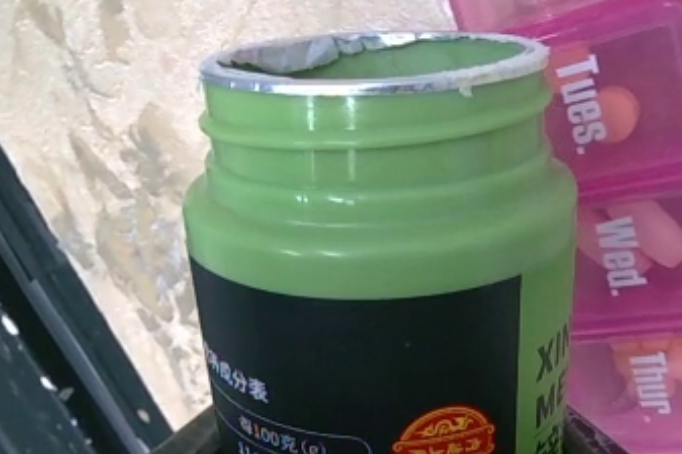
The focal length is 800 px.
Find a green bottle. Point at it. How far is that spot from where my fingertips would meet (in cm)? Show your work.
Where the fingertips would meet: at (399, 412), depth ≈ 14.9 cm
Green bottle: at (379, 213), depth ≈ 8.1 cm
Ahead = object depth - fingertip depth = 8.1 - 14.9 = -6.8 cm
Right of the fingertips ≈ -0.1 cm
Down from the fingertips ≈ -2.8 cm
Distance = √(ahead² + right² + down²) = √((-6.8)² + (-0.1)² + (-2.8)²) = 7.4 cm
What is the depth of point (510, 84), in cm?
8.1
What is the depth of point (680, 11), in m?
0.124
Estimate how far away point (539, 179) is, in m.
0.089
